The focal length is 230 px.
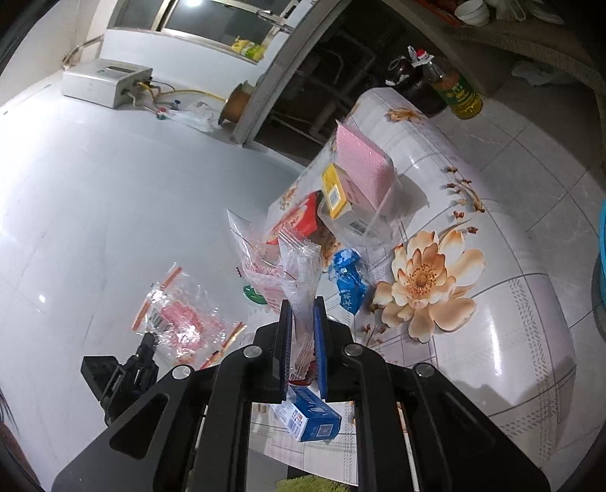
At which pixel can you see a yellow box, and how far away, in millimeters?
[335, 189], 278 millimeters

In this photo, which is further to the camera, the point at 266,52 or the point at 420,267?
the point at 266,52

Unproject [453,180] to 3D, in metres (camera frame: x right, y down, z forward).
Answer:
(0.171, -0.078, 0.211)

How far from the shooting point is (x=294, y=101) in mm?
1295

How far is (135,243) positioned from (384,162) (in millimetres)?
664

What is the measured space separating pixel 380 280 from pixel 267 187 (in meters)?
0.88

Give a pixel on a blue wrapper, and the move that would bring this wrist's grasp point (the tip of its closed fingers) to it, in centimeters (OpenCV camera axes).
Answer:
[348, 280], offset (5.4, -0.2, 13.7)

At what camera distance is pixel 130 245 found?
540mm

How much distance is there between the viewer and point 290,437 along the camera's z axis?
0.26m

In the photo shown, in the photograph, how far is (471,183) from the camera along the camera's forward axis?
20.1 centimetres

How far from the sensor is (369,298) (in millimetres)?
263

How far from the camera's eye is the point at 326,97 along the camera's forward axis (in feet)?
3.96

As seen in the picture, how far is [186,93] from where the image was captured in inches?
43.27

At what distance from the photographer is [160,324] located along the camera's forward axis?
265 millimetres

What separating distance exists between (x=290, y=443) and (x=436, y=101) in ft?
4.31

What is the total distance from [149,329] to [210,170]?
779mm

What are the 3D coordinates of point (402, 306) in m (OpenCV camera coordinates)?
(0.101, 0.056, 0.212)

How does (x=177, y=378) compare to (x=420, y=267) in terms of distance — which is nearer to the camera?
(x=177, y=378)

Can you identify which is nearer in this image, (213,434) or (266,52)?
(213,434)

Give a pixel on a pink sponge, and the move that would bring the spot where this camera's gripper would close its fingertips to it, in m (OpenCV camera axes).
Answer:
(363, 166), offset (0.065, -0.126, 0.100)

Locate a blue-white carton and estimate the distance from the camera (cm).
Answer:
(310, 414), 20.2 cm
